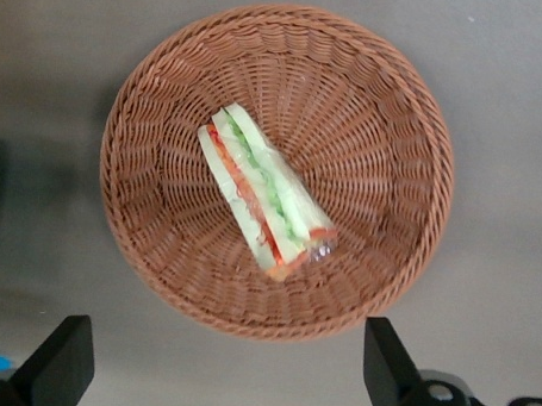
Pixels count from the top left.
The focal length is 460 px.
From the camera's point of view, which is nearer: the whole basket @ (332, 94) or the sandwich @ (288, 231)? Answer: the sandwich
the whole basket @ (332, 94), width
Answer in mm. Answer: 290 mm
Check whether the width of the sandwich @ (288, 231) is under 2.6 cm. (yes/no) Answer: no
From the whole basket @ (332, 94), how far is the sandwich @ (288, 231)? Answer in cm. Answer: 13.7 cm
